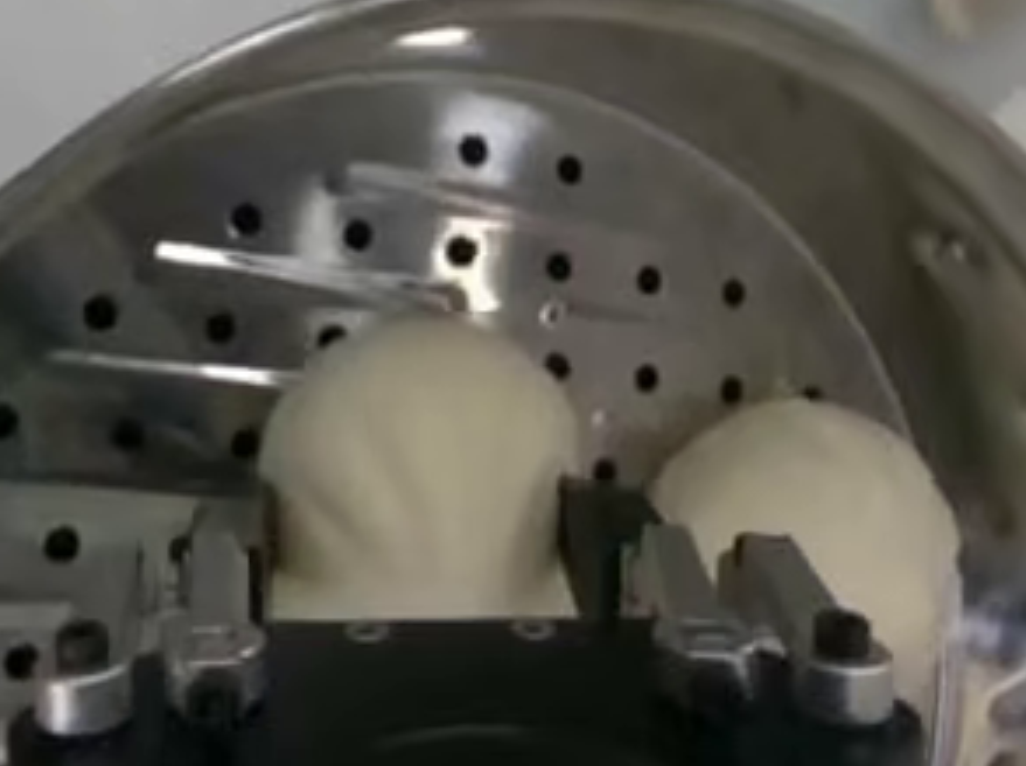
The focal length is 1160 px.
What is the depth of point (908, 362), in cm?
28.1
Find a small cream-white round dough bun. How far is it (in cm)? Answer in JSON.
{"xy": [793, 470], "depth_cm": 25.0}
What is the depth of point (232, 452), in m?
0.24
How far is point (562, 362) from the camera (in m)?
0.27
